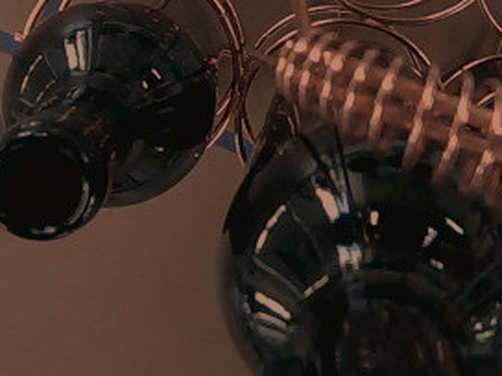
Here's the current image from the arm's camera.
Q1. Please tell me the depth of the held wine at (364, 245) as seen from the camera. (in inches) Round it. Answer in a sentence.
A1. The camera is 7 inches from the held wine at (364, 245).

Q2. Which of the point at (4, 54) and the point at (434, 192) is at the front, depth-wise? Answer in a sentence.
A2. The point at (434, 192) is in front.

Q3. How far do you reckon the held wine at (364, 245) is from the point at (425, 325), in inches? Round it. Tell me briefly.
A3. About 1 inch, straight-line.

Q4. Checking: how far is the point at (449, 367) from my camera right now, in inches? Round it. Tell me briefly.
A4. Maybe 6 inches.

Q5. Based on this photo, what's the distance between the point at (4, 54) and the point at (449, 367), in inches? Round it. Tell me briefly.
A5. Looks like 14 inches.

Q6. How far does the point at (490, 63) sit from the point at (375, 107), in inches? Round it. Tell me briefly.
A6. Close to 12 inches.

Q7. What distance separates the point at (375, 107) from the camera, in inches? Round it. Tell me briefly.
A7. 5 inches.

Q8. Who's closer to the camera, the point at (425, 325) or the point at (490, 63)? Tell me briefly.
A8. Going with the point at (425, 325).

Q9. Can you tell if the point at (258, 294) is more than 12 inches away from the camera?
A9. no

